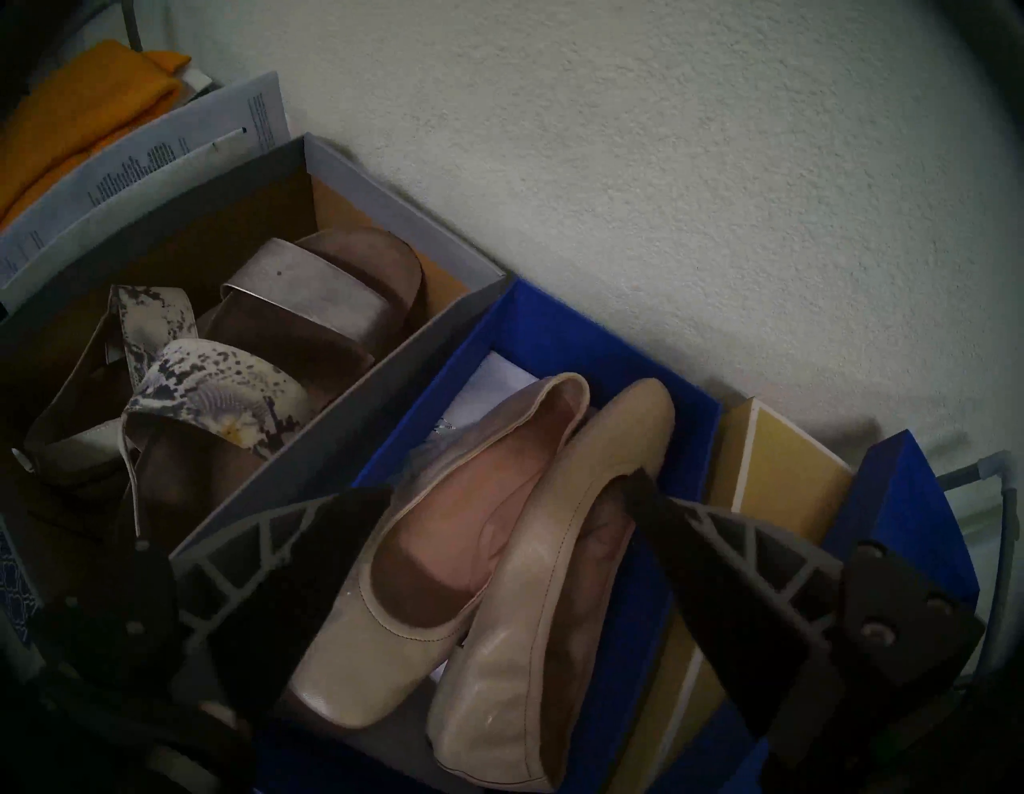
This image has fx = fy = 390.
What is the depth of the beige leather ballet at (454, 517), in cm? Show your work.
Real size ~ 22.0 cm
Edges: (338, 726), (527, 387)
Size in pixels = sqrt((527 - 338)**2 + (726 - 387)**2) = 388 px
Depth = focal length * real size / size in pixels = 390 * 22.0 / 388 = 22.1 cm
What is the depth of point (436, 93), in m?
0.249
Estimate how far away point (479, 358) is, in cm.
29.1
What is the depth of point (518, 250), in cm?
33.2
